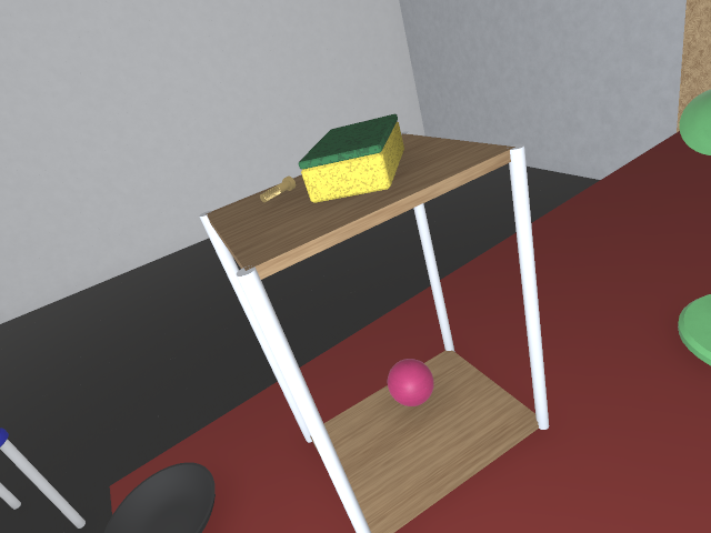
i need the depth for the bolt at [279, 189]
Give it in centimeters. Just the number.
38.5
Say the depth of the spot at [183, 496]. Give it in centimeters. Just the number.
52.1
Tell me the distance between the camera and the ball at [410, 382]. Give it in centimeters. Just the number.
50.9
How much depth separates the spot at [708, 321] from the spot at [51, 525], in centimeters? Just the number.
102.4
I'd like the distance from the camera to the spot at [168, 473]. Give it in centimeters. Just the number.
53.2
